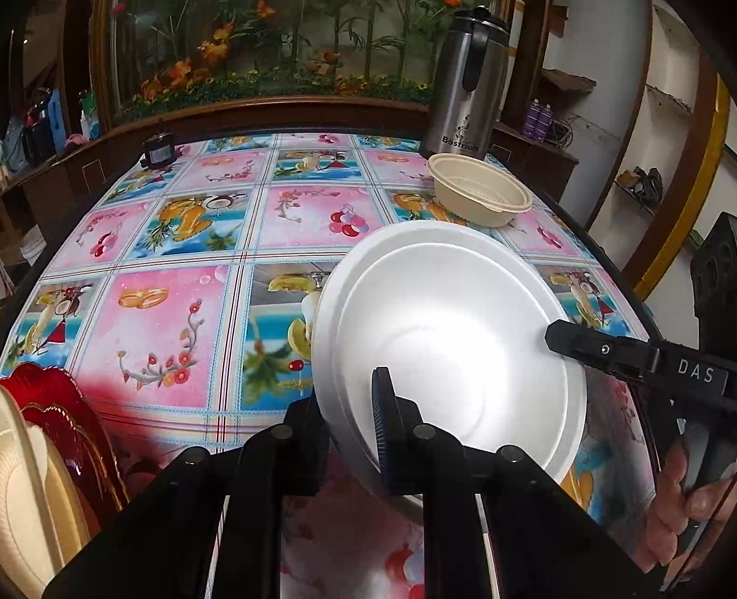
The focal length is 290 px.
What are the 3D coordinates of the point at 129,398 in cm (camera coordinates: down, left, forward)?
(6.5, 15.4, 13.2)

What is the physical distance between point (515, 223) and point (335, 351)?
0.355 meters

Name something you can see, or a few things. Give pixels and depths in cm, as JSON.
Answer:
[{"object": "flask", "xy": [469, 87], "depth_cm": 33.5}, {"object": "tablecloth", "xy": [168, 332], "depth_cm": 17.3}]

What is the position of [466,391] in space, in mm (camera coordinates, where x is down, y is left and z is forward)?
(54, -59, 160)

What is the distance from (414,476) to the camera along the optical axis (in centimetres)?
6.4

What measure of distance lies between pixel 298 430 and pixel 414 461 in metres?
0.036

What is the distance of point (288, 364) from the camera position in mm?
174

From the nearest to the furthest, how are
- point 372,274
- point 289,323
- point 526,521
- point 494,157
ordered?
point 526,521
point 372,274
point 289,323
point 494,157

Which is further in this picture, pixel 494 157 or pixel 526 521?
pixel 494 157

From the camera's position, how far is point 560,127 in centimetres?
108.8

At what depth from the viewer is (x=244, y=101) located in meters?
0.876

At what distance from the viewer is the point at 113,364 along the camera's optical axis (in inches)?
5.65

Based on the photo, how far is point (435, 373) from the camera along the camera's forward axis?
0.163 m

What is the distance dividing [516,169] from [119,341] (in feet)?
2.402

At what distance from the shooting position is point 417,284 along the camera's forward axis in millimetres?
169

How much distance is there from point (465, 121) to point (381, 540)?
53.7 centimetres

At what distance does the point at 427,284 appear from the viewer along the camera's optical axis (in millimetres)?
171

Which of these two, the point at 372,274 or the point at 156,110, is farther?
the point at 156,110
